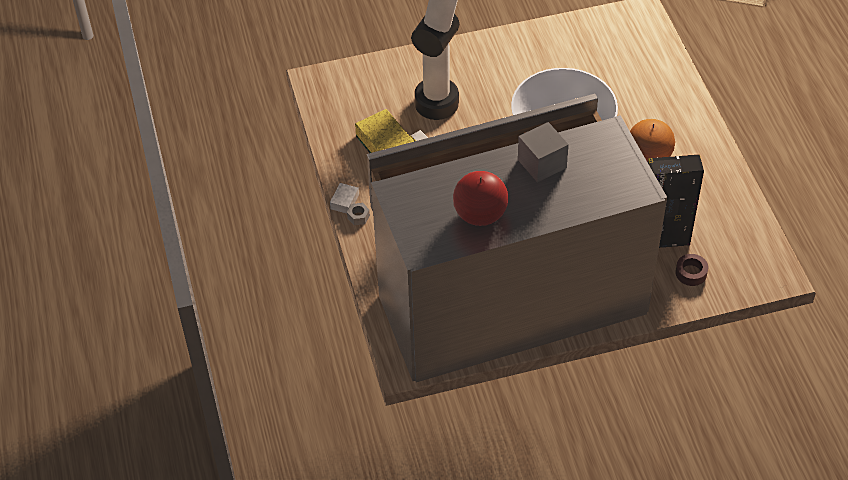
(1) What's the length of the vector from the roll of tape seen at (693, 262) to the block seen at (344, 197)? Round it. Write numbers in words.
Solution: fifty-eight centimetres
(2) which of the nut and the cube seen at (542, 152) does the camera see from farther away
Solution: the nut
(3) How far should the jaws open to grab the cube seen at (542, 152)? Round it. Write numbers in words.
Solution: seven centimetres
